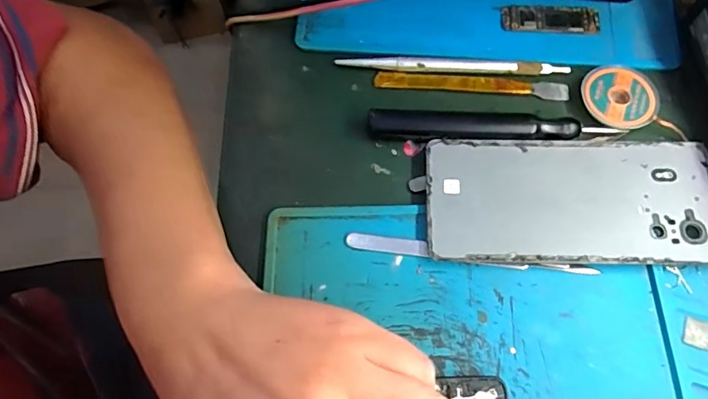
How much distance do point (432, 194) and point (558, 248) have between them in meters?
0.073

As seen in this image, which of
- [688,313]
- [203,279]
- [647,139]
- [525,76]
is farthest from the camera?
[525,76]

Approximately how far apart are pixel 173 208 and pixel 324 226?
0.257 ft

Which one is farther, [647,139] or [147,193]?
[647,139]

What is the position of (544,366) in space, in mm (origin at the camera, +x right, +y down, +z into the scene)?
(97, 84, 236)

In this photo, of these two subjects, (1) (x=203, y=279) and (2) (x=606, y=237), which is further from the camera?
(2) (x=606, y=237)

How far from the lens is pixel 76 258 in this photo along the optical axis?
2.115ft

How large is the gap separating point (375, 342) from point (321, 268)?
0.078m

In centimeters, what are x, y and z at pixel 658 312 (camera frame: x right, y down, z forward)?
(15.8, 5.8, 23.9)

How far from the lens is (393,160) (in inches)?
11.40

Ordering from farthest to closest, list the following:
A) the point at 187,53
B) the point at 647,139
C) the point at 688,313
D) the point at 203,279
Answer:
the point at 187,53 > the point at 647,139 > the point at 688,313 > the point at 203,279

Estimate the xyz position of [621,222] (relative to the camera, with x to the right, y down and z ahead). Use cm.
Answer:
(14.6, 1.2, 25.5)

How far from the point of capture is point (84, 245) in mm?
633

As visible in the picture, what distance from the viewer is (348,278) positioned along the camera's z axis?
0.260 m

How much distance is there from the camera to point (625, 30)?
0.309 m

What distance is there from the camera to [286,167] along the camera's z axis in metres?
0.292

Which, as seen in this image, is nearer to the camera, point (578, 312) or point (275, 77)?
point (578, 312)

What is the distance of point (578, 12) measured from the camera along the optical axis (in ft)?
1.032

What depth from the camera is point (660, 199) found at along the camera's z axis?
258mm

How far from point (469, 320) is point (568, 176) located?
0.327 feet

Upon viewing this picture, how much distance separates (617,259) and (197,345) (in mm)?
209

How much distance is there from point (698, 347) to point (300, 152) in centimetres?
23.8

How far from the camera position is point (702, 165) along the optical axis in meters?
0.264
